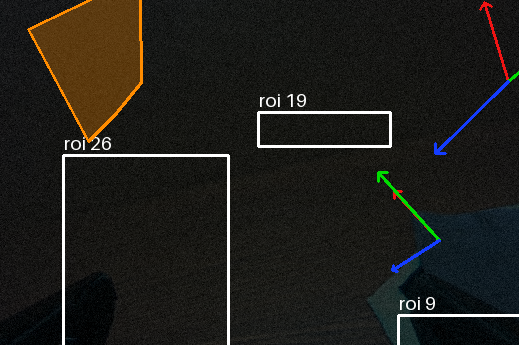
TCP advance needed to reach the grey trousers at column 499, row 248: 17cm.
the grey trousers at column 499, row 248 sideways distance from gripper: Right: 22cm.
